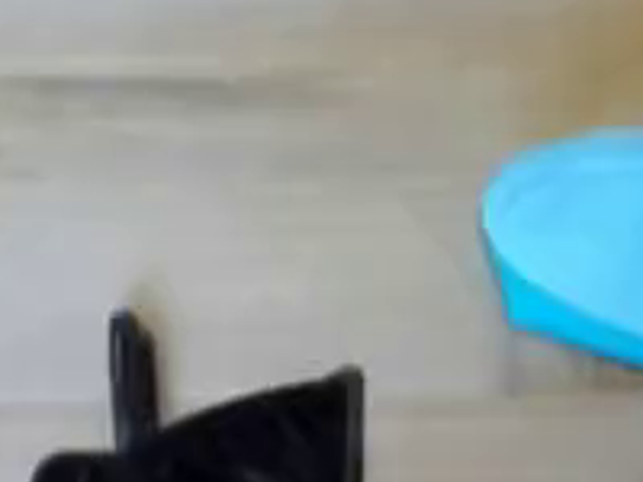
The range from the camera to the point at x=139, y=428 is 43 centimeters.
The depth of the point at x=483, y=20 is 49 centimeters.
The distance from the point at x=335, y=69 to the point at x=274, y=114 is 3 centimeters.
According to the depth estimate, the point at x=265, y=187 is 47 centimeters from the camera.
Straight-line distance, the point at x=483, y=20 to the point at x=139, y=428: 22 centimeters.
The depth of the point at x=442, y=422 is 44 centimeters.
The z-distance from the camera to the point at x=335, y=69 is 49 centimeters.
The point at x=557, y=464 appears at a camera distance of 43 centimeters.
